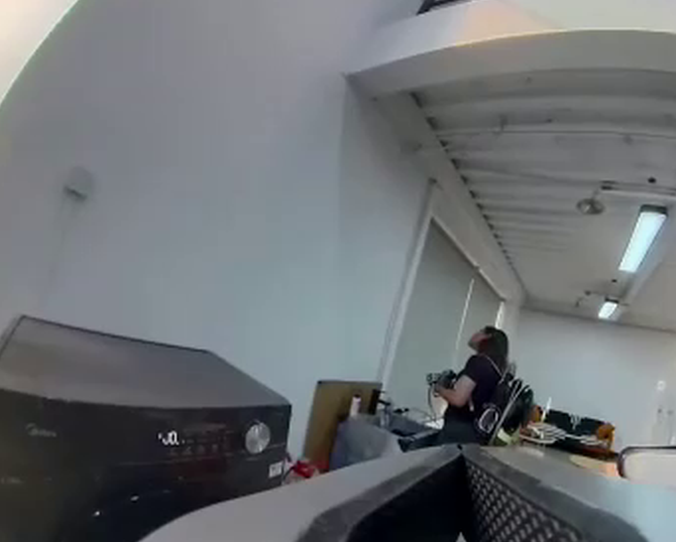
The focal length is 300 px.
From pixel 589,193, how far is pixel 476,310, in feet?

approx. 8.0 ft

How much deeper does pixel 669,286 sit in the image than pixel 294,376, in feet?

approx. 2.2 ft

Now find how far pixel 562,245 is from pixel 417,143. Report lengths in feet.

approx. 7.5 ft

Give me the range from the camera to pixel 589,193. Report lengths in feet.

approx. 6.2 ft

